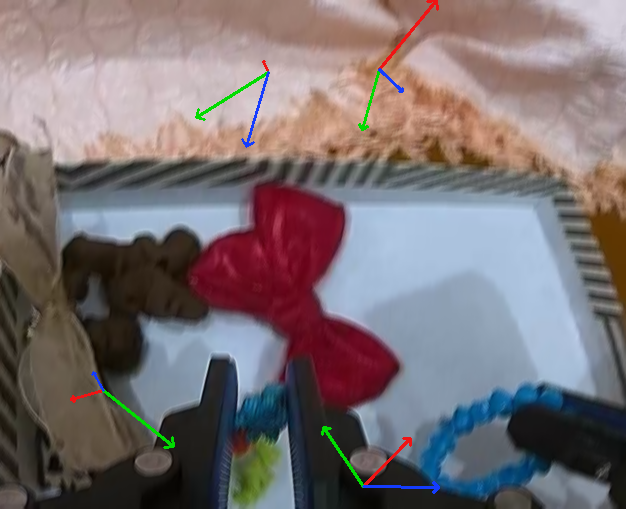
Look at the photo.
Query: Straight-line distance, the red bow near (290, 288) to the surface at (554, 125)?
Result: About 27.8 cm.
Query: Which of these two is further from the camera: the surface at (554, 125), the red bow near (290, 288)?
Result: The surface at (554, 125) is further.
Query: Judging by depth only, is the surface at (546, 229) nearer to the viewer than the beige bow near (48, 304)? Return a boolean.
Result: False
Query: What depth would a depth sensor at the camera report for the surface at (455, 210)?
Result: Estimated at 28.6 cm.
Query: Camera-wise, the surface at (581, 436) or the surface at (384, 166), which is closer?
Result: The surface at (581, 436) is in front.
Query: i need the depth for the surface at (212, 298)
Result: It's about 18.7 cm away.
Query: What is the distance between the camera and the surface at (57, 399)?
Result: Estimated at 13.5 cm.
